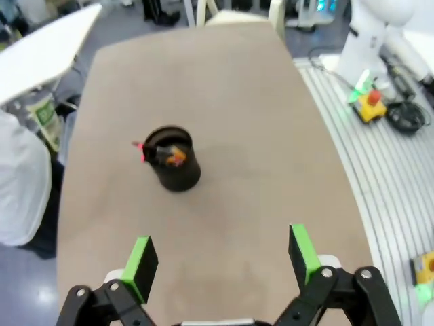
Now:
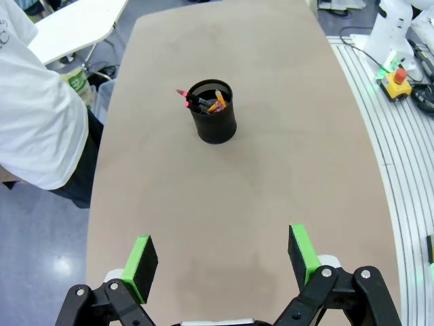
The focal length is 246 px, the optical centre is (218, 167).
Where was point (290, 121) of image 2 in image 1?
[258, 161]
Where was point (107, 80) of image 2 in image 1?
[74, 110]
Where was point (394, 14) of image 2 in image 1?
[366, 33]
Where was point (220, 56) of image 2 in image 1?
[181, 92]
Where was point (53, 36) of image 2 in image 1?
[18, 68]
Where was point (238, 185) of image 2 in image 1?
[205, 237]
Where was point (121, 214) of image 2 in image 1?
[87, 269]
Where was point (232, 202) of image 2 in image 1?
[201, 255]
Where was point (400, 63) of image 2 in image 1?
[373, 82]
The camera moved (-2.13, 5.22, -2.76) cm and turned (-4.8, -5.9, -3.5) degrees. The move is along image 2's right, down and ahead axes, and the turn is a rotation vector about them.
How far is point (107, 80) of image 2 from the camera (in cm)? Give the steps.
Match in image 1: (74, 110)
Lens distortion: too large to triangulate
Depth ≈ 180.1 cm
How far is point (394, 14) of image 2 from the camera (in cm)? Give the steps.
Match in image 1: (366, 33)
Lens distortion: too large to triangulate
Depth ≈ 49.1 cm
